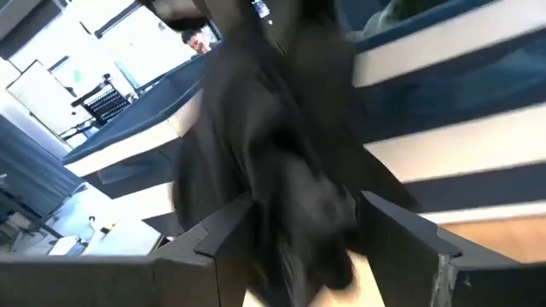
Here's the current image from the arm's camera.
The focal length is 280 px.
- Under 10 metres from the camera, the spot at (38,199)?
- Yes
- Determine the additional camera distance of the spot at (59,110) over the spot at (117,222).
- Approximately 0.93 metres
- depth from camera for the spot at (13,99)
- Approximately 4.23 metres
- How far does the camera sit from the spot at (403,78)?
- Approximately 0.22 metres
- What's the camera's distance to the spot at (518,92)?
- Approximately 0.21 metres
- Give me the depth of the spot at (436,202).
- Approximately 0.32 metres
